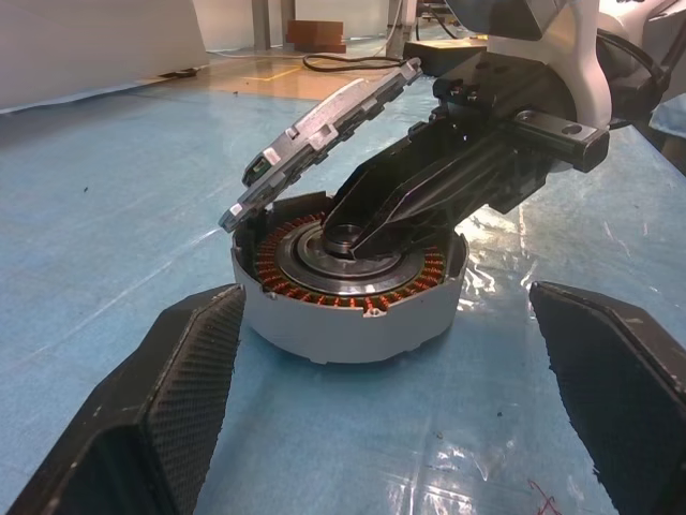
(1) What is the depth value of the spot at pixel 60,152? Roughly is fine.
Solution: 37 centimeters.
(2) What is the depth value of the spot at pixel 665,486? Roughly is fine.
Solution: 6 centimeters.
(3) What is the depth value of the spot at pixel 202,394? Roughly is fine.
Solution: 7 centimeters.
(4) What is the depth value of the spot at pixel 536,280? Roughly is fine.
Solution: 21 centimeters.
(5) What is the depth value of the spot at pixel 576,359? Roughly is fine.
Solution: 8 centimeters.
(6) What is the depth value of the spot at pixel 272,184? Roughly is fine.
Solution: 13 centimeters.
